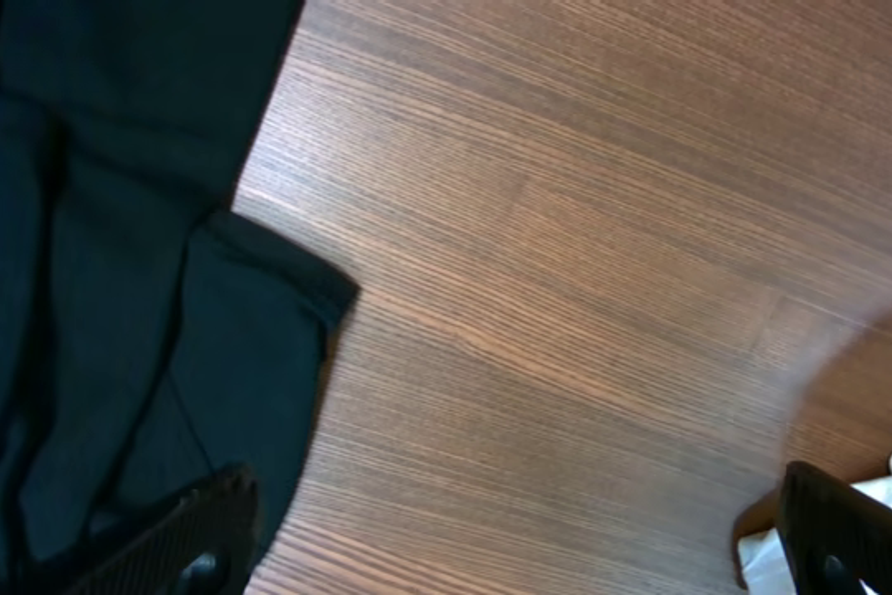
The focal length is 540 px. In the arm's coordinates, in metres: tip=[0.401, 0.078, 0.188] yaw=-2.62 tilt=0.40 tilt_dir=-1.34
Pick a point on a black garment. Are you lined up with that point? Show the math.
Black garment: pixel (167, 313)
Going straight down, the gripper lands at: (476, 334)
Gap right in the picture ≈ -0.150 m
Gap up in the picture ≈ 0.014 m
Picture right, in the arm's axes = (cos(yaw), sin(yaw)) = (cos(-2.62), sin(-2.62)) = (-0.867, -0.498)
Picture up, in the arm's axes = (-sin(yaw), cos(yaw)) = (0.498, -0.867)
Move = gap right × picture right + gap up × picture up = -0.150 × (-0.867, -0.498) + 0.014 × (0.498, -0.867) = (0.137, 0.063) m
Goal = tip + move = (0.401, 0.078) + (0.137, 0.063) = (0.538, 0.141) m
Distance to move = √(0.137² + 0.063²) = 0.151 m
Lined up (within 0.02 m)? 0.151 ≥ 0.02, so no
